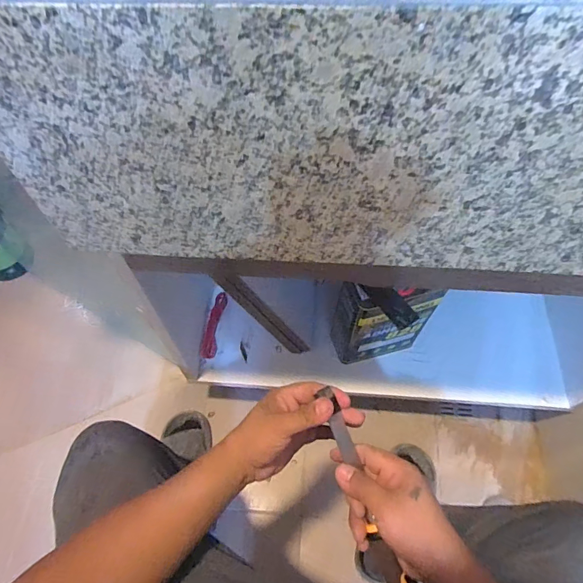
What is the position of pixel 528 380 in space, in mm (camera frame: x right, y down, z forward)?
(493, 191, 885)

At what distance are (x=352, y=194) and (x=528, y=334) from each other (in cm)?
74.0

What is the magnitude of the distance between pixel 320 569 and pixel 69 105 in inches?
36.01

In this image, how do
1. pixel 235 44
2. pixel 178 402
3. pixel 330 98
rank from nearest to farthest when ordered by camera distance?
pixel 235 44
pixel 330 98
pixel 178 402

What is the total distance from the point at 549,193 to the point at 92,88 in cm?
33.6

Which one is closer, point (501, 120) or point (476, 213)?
point (501, 120)

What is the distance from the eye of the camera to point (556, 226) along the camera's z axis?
0.365 m

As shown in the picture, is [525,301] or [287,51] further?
[525,301]

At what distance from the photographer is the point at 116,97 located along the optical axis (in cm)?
28.6

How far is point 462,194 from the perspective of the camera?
13.40 inches

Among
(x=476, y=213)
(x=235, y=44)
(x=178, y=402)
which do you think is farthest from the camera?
(x=178, y=402)

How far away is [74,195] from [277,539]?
0.804 metres

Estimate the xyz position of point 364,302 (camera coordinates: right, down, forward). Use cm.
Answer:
(11.8, 2.1, 69.4)

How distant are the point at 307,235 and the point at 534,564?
1.408 ft

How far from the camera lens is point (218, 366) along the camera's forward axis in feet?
2.969

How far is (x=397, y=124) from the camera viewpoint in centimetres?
29.1

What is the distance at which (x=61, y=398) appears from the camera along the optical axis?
1.070m

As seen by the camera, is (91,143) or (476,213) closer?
(91,143)

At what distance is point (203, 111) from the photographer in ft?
0.952

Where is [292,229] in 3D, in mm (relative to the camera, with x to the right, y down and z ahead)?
(0, -55, 387)

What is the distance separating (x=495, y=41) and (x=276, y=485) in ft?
2.931

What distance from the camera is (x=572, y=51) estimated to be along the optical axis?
0.811 feet

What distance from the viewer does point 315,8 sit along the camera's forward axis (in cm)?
23.6
